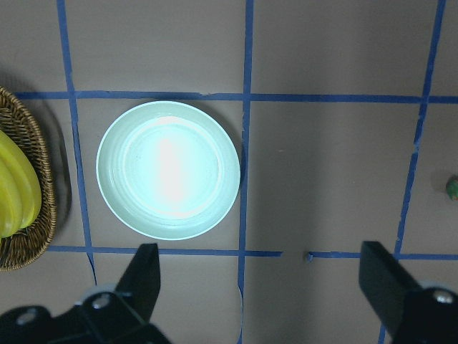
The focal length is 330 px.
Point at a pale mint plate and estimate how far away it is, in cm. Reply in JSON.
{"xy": [168, 169], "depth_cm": 47.4}
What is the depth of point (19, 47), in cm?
43.7
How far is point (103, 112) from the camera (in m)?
0.46
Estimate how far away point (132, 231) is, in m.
0.51
